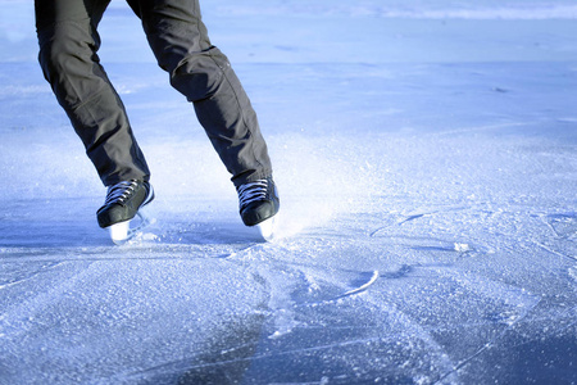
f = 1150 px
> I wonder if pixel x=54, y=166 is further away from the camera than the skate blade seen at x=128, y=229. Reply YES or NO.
YES
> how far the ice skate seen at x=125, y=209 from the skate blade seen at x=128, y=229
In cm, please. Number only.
10
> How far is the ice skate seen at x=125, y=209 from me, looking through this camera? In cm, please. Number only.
333
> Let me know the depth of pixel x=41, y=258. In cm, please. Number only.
324
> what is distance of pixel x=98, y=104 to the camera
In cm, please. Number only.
339
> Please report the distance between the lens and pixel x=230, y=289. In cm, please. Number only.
299
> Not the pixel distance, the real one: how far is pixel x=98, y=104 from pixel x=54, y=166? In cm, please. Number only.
91
